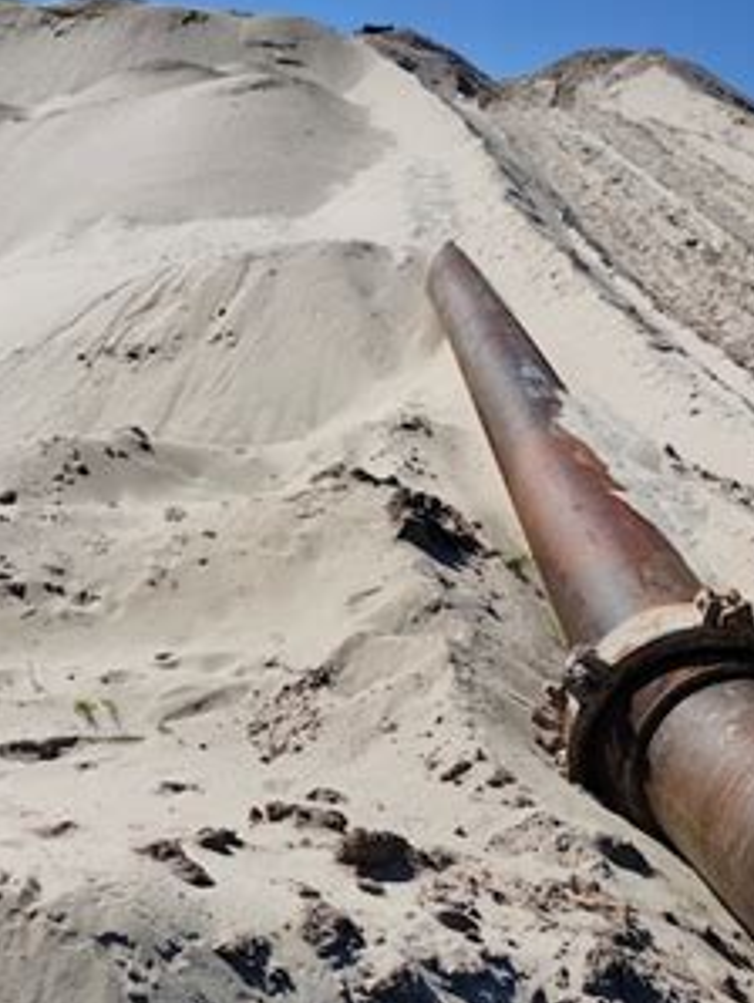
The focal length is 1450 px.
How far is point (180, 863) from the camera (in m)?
3.633
